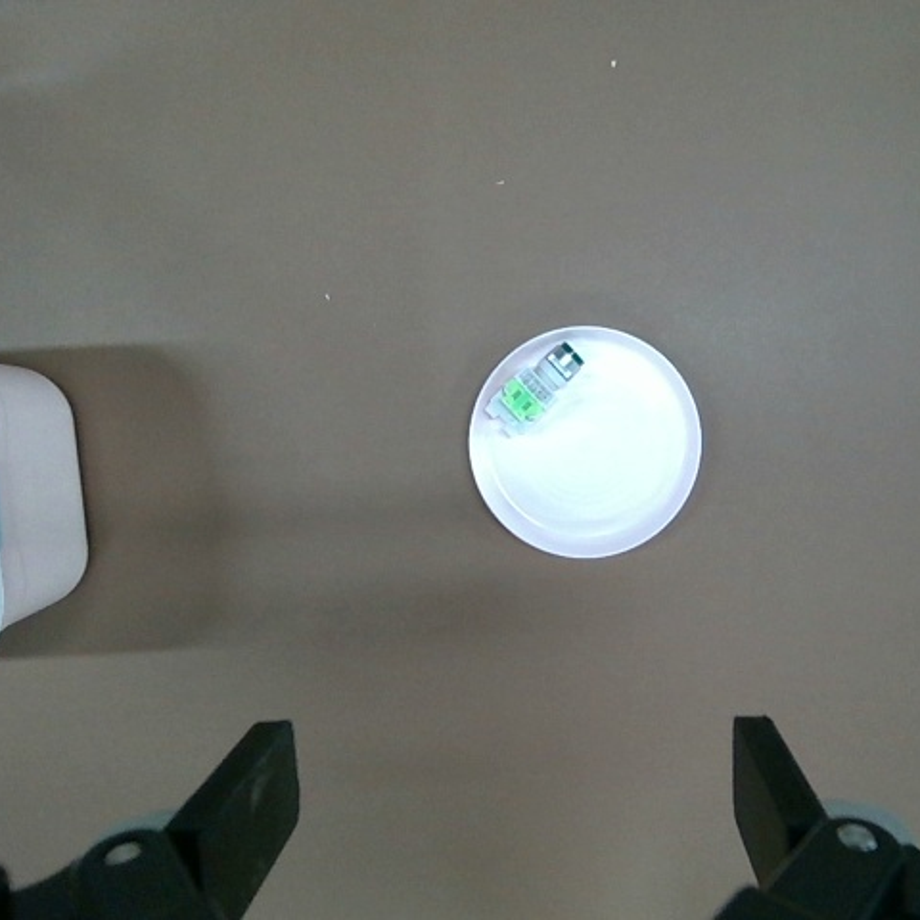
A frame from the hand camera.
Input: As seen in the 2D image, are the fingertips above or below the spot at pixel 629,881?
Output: above
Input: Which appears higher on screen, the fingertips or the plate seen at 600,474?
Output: the plate seen at 600,474
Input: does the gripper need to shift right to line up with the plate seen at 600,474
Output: yep
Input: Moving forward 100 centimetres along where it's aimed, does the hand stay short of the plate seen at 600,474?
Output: nope
